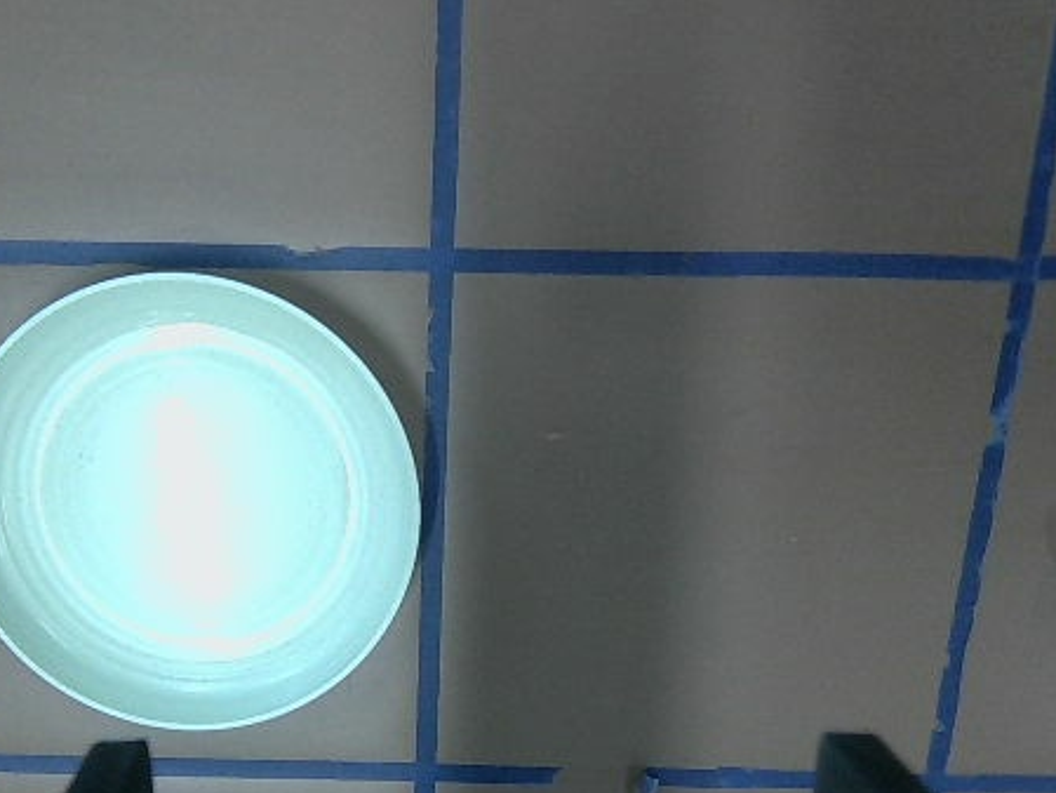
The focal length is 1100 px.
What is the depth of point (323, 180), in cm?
44.2
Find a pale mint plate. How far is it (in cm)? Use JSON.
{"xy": [184, 497], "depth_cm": 47.4}
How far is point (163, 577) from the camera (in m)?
0.484
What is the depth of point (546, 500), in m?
0.479
